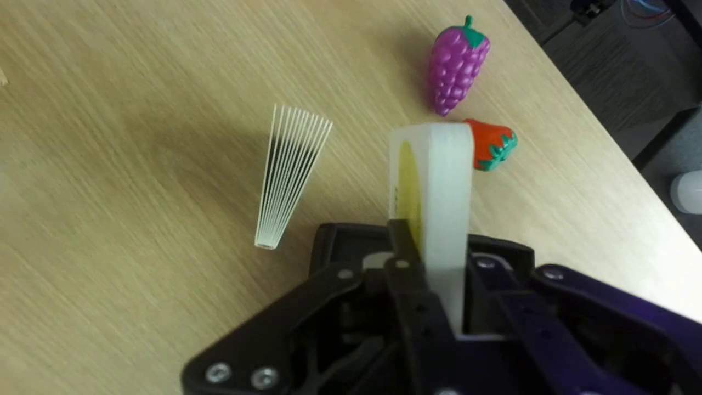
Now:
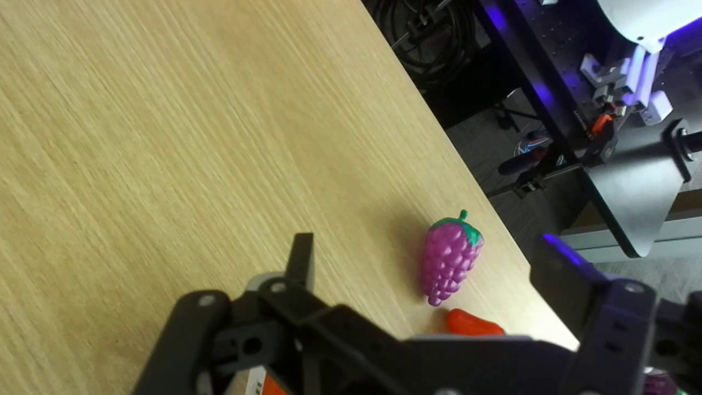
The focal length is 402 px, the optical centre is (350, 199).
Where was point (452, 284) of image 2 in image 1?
[456, 91]
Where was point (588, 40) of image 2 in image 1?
out of view
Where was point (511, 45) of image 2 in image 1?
out of view
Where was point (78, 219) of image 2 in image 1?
[124, 49]
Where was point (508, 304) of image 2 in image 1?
[535, 120]
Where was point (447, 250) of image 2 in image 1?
[447, 56]
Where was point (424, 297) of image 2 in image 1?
[432, 109]
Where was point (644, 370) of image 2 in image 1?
on the gripper
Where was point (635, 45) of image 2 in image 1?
out of view
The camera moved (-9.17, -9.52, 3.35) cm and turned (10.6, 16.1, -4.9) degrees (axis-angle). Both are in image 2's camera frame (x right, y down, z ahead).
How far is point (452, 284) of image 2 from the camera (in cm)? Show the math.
Same point in image 1: (456, 91)
Lens distortion: small
Corrected for the turn = (456, 91) rotated by (-10.6, -16.1, 4.9) degrees = (344, 175)
Shift in y = 175 - 284 = -109 px
Pixels from centre = 175 - 199 = -24 px
Depth = (focal length · move down - pixels from centre · move ahead) / shift = (402 · (-9.52) - (-24) · 3.35) / (-109) = (-3827.04 - (-80.4)) / (-109) = -3746.64 / (-109) = 34.4 cm
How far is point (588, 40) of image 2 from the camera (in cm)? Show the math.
Same point in image 1: out of view, so can't triangulate
Depth by eye ≈ 57.0 cm
